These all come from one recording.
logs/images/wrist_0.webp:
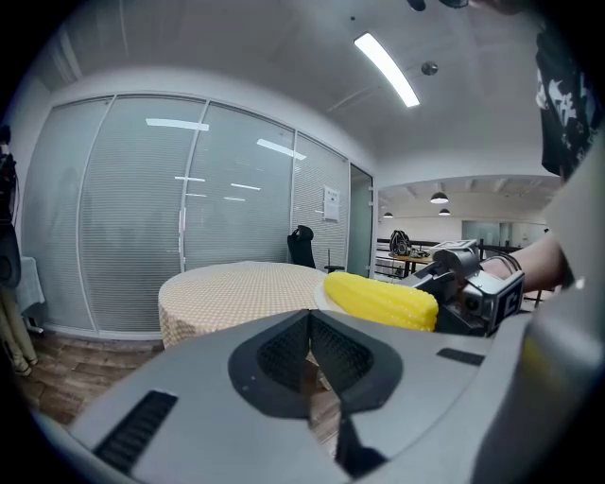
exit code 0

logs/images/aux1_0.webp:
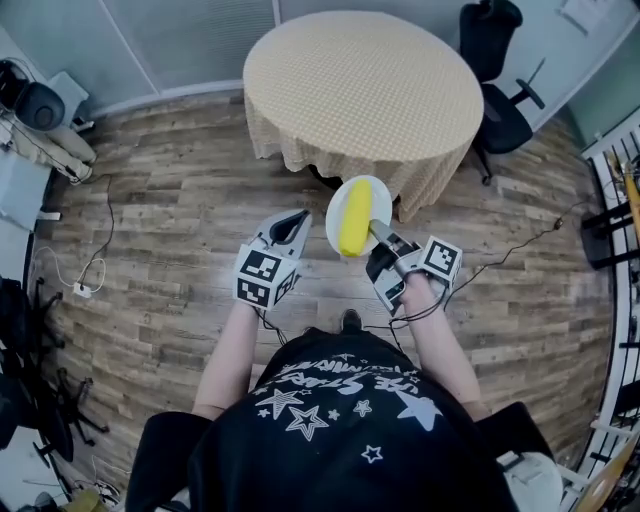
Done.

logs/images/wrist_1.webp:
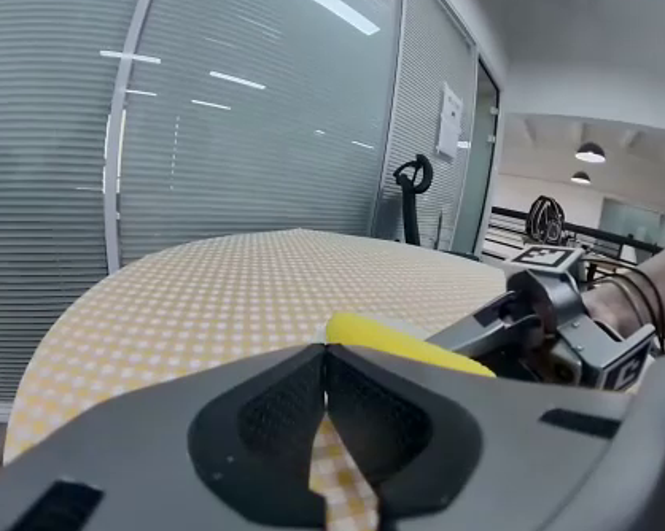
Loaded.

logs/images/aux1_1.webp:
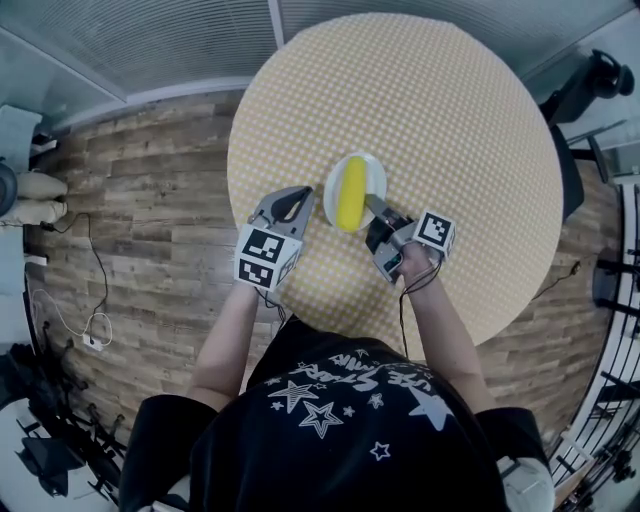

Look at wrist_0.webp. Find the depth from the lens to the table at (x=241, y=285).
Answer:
Roughly 684 mm
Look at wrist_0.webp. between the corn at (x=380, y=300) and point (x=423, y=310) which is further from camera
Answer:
The corn at (x=380, y=300)
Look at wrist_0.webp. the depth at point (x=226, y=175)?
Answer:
Roughly 1150 mm
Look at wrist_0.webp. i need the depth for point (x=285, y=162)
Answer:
Roughly 1485 mm
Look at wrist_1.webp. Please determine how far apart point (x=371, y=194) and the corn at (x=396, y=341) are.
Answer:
Roughly 1029 mm
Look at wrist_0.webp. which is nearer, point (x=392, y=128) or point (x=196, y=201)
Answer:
Point (x=196, y=201)
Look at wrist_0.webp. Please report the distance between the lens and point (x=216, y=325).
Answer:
Roughly 338 mm
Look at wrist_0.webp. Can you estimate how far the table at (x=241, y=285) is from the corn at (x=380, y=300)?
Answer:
Roughly 706 mm
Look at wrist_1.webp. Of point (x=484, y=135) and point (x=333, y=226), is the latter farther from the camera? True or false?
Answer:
False
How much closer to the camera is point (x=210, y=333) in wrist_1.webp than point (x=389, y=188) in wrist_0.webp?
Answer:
2326 mm
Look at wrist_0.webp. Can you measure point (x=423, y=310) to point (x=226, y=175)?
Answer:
Roughly 1492 mm
